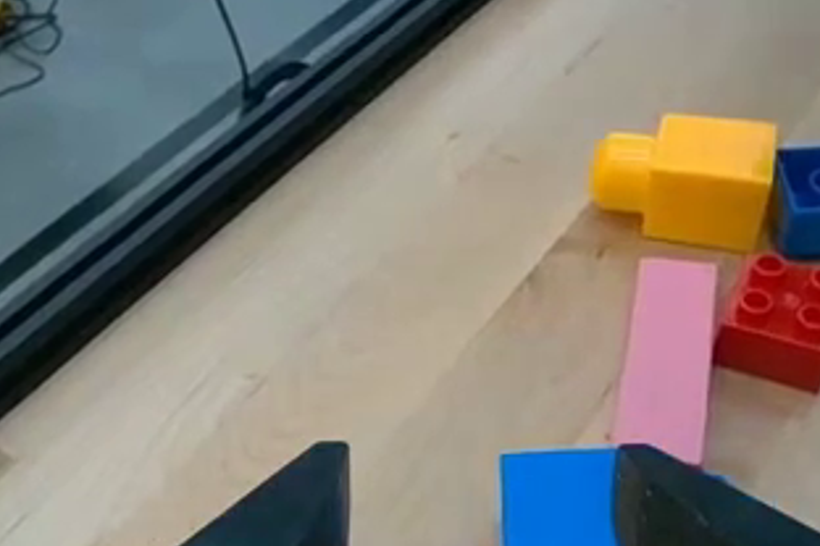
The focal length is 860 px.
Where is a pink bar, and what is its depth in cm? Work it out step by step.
Position in the image: (671, 358)
Opposite edges: (623, 353), (711, 364)
Size in the image = √((711 - 623)² + (364 - 353)²) = 89 px
Physical size ≈ 2.5 cm
Distance from the camera = focal length × physical size / size in the image = 860 × 2.5 / 89 = 24.2 cm
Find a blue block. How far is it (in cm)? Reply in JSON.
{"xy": [566, 539], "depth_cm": 19.5}
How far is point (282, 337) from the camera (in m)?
0.29
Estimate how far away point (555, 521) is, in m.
0.20
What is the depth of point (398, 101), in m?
0.37
